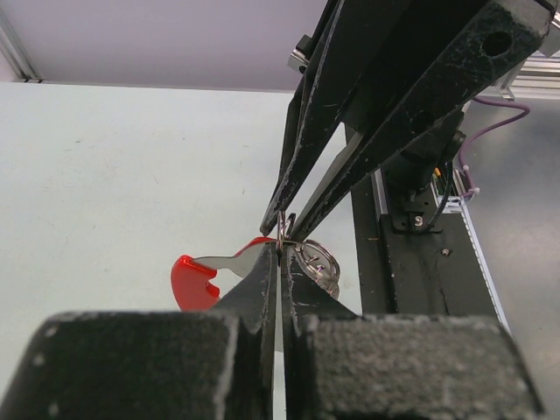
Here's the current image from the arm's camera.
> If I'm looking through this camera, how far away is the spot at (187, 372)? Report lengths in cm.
Approximately 3.1 cm.
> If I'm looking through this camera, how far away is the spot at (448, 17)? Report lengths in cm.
Approximately 10.7 cm.
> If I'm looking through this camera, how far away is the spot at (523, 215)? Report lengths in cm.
Approximately 50.2 cm.
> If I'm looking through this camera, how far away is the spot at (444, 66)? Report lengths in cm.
Approximately 11.5 cm.
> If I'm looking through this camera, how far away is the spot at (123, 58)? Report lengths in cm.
Approximately 71.0 cm.
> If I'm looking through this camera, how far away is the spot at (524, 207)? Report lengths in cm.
Approximately 51.2 cm.
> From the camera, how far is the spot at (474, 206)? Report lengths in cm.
Approximately 51.2 cm.
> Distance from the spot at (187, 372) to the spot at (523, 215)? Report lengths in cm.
Approximately 59.7 cm.
